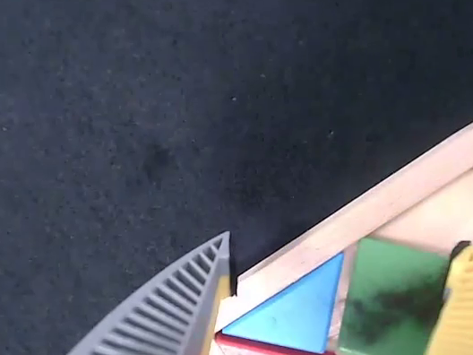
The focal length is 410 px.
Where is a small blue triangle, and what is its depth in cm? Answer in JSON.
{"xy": [293, 307], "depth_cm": 13.2}
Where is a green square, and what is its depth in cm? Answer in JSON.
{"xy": [391, 300], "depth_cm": 12.7}
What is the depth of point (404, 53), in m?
0.121
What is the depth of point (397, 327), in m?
0.128
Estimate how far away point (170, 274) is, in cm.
10.6
